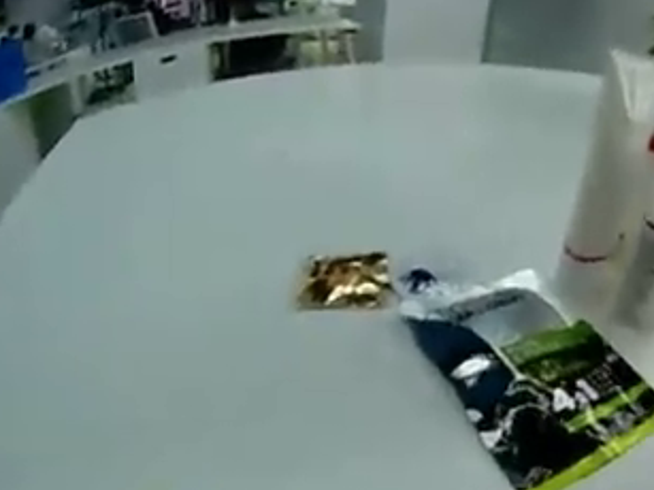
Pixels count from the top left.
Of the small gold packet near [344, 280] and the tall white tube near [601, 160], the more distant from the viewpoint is the small gold packet.
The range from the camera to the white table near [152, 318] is 326 mm.
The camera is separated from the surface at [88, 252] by 423 mm.
